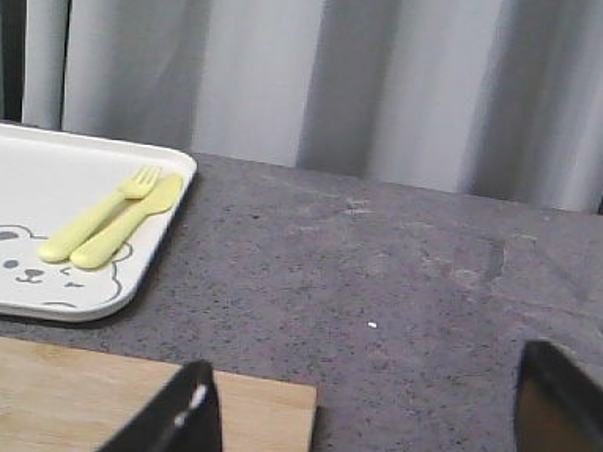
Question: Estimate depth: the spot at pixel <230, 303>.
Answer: The camera is 52 centimeters from the spot at pixel <230, 303>.

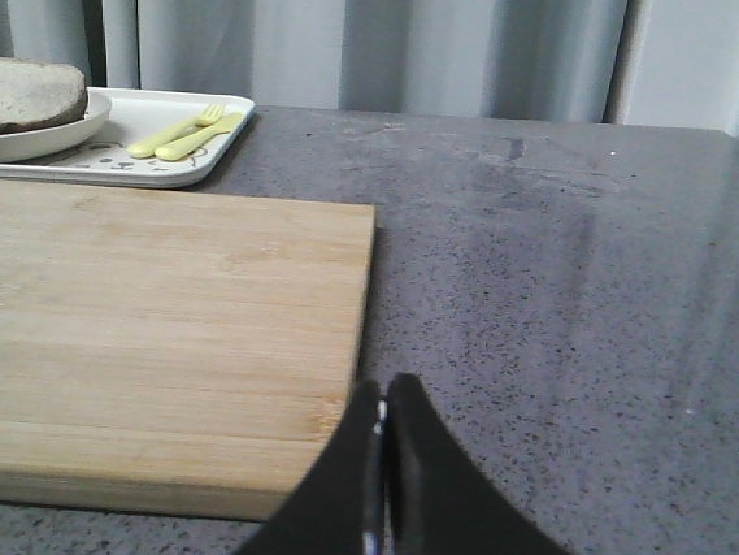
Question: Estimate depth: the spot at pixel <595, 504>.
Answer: The camera is 21 centimeters from the spot at pixel <595, 504>.

